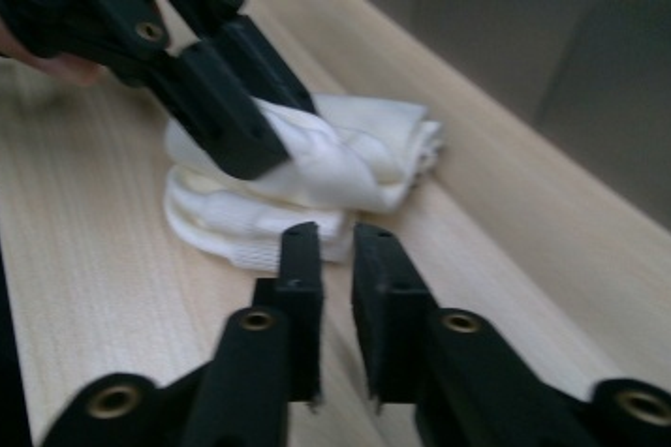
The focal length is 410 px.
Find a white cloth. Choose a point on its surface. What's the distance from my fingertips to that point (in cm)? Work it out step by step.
Where the fingertips would meet: pixel (326, 249), depth ≈ 11.2 cm
White cloth: pixel (363, 149), depth ≈ 11.5 cm
Forward = object depth − fingertip depth = 11.5 − 11.2 = 0.3 cm
Right of the fingertips ≈ 1.1 cm
Down from the fingertips ≈ -2.8 cm
Straight-line distance = √(forward² + right² + down²) = √(0.3² + 1.1² + (-2.8)²) = 3.0 cm
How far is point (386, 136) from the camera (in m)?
0.131
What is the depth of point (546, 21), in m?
0.125
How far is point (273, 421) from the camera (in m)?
0.047
